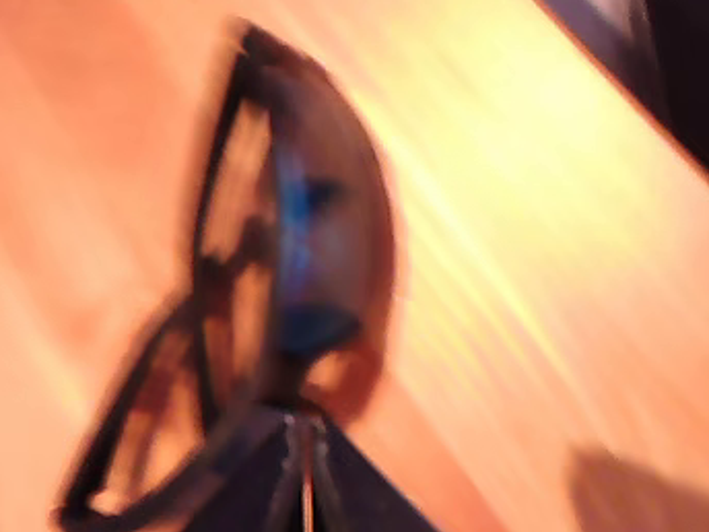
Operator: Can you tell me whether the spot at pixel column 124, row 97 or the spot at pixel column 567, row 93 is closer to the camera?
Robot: The spot at pixel column 567, row 93.
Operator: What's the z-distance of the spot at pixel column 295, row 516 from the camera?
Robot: 11.4 cm.
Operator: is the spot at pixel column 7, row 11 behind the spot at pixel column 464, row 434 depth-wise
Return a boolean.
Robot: True
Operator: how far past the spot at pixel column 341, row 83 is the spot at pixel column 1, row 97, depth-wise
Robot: 5.1 cm.
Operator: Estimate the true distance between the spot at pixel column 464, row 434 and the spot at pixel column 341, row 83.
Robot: 9.8 cm.
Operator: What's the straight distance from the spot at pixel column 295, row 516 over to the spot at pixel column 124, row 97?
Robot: 20.0 cm.
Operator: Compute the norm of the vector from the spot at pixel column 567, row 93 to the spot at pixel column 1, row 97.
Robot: 18.6 cm.
